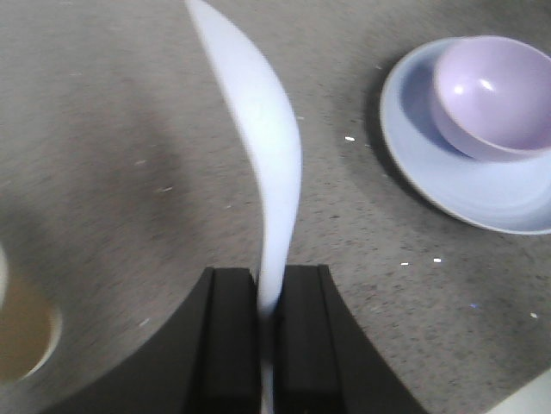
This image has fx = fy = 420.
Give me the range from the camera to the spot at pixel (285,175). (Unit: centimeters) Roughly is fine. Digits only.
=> 10
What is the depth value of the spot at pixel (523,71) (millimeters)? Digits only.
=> 432
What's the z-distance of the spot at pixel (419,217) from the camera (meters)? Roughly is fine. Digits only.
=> 0.40
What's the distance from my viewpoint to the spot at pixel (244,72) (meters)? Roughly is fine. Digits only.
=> 0.10
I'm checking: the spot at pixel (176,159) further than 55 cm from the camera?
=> nope
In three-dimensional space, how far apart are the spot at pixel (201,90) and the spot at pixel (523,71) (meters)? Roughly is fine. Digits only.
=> 0.33
